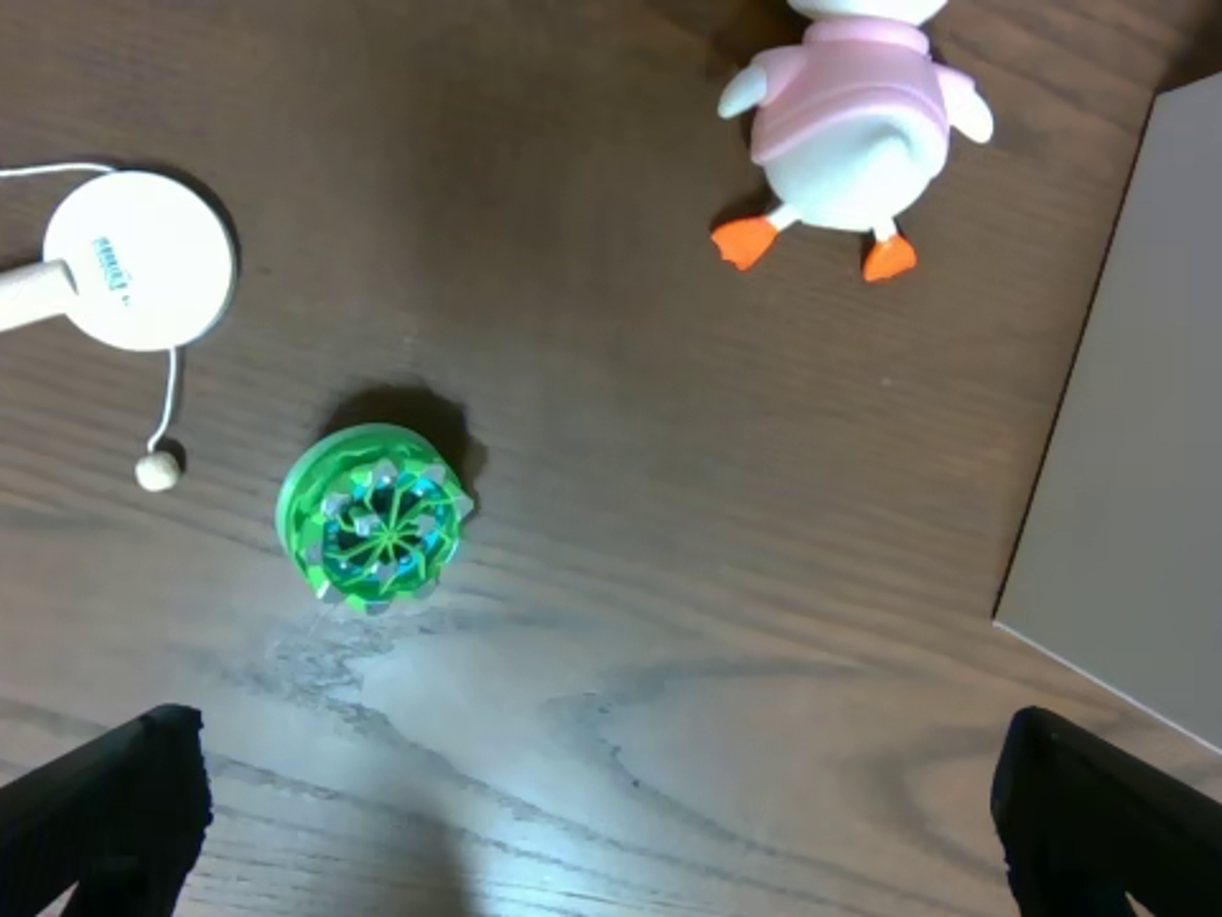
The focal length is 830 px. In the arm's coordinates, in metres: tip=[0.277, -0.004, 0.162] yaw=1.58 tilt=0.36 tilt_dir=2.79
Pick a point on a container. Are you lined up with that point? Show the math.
Container: pixel (1218, 388)
Going straight down, the gripper lands at: (516, 501)
Gap right in the image ≈ 0.194 m
Gap up in the image ≈ 0.039 m
Image right, in the arm's axes = (cos(yaw), sin(yaw)) = (cos(1.58), sin(1.58)) = (-0.009, 1.000)
Image up, in the arm's axes = (-sin(yaw), cos(yaw)) = (-1.000, -0.009)
Move = gap right × image right + gap up × image up = 0.194 × (-0.009, 1.000) + 0.039 × (-1.000, -0.009) = (-0.041, 0.194) m
New position = tip + move = (0.277, -0.004) + (-0.041, 0.194) = (0.236, 0.190) m
Distance to move = √((-0.041)² + 0.194²) = 0.198 m
Lined up (within 0.02 m)? 0.198 ≥ 0.02, so no
